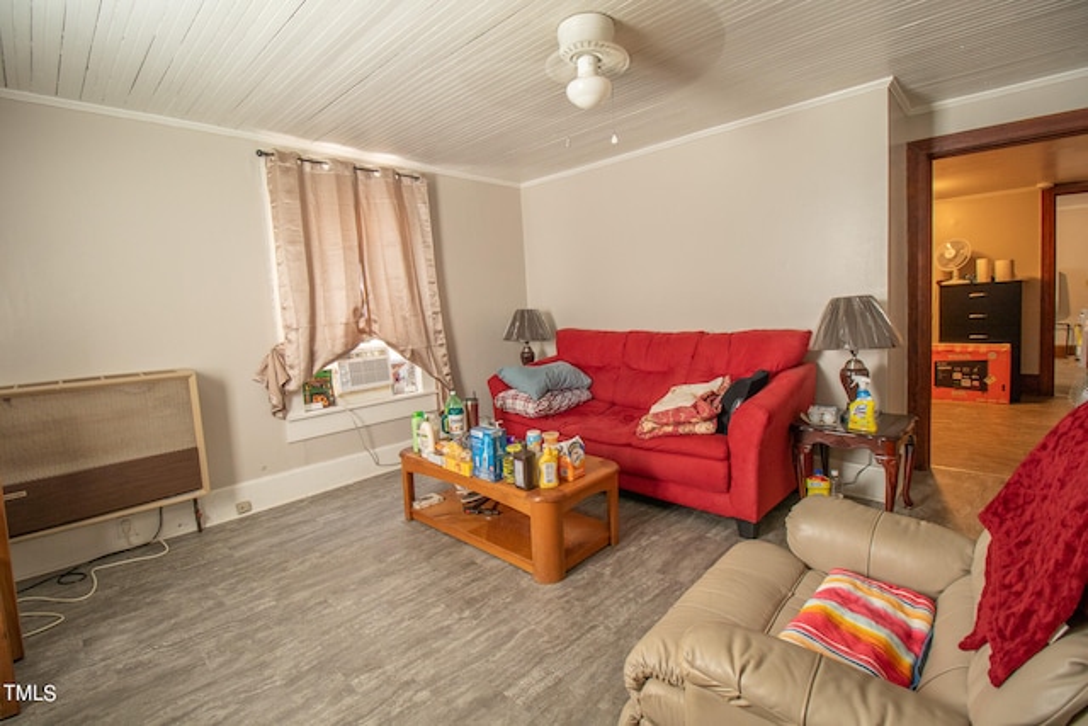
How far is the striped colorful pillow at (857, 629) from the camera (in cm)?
119.4
